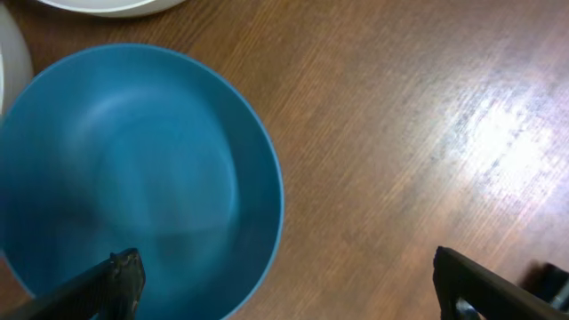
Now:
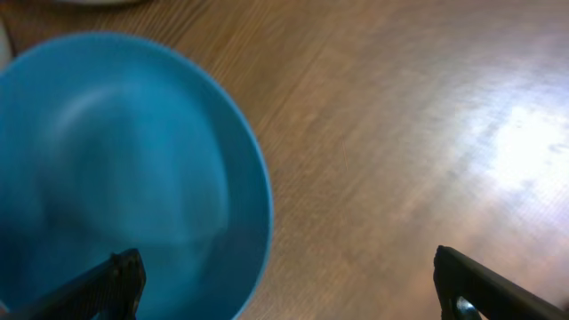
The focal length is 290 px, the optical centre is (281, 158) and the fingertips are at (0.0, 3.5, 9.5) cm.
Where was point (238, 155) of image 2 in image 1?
[246, 150]
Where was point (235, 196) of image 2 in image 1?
[243, 188]
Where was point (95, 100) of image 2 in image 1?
[112, 104]
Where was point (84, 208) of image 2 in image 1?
[99, 203]
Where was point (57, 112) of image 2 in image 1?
[76, 116]
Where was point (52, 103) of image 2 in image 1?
[73, 108]
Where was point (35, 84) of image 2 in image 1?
[58, 93]
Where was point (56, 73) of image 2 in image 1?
[78, 81]
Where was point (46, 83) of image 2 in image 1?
[69, 90]
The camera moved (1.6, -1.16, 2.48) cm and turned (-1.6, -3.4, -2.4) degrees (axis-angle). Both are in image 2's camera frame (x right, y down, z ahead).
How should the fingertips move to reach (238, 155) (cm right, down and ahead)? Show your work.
Same point in image 1: (246, 150)
Lens distortion: small
Without the rotation = (246, 150) rotated by (1.6, 3.4, 2.4) degrees = (264, 141)
Disparity in x = 264 - 238 = 26 px
Pixels from centre = 264 - 281 = -17 px
Depth = (focal length · move right - pixels from centre · move ahead) / disparity = (290 · 1.6 - (-17) · 2.48) / 26 = (464 - (-42.16)) / 26 = 506.16 / 26 = 19.5 cm
Right of the camera = (x - centre x) · depth / focal length = (238 - 281) · 19.5 / 290 = -2.9 cm
Down from the camera = (y - centre y) · depth / focal length = (155 - 158) · 19.5 / 290 = -0.2 cm
Offset = (right, down, depth) - fingertips = (-2.9, -0.2, 19.5) - (0.0, 3.5, 9.5) = (-2.9, -3.7, 10.0) cm
Between the fingers? no
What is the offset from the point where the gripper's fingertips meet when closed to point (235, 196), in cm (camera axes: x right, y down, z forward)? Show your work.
Same point in image 1: (243, 188)
Lens distortion: small
Without the rotation = (243, 188) rotated by (1.6, 3.4, 2.4) degrees = (259, 178)
Disparity in x = 259 - 235 = 24 px
Pixels from centre = 259 - 281 = -22 px
Depth = (focal length · move right - pixels from centre · move ahead) / disparity = (290 · 1.6 - (-22) · 2.48) / 24 = (464 - (-54.56)) / 24 = 518.56 / 24 = 21.6 cm
Right of the camera = (x - centre x) · depth / focal length = (235 - 281) · 21.6 / 290 = -3.4 cm
Down from the camera = (y - centre y) · depth / focal length = (196 - 158) · 21.6 / 290 = 2.8 cm
Offset = (right, down, depth) - fingertips = (-3.4, 2.8, 21.6) - (0.0, 3.5, 9.5) = (-3.4, -0.7, 12.1) cm
Between the fingers? no
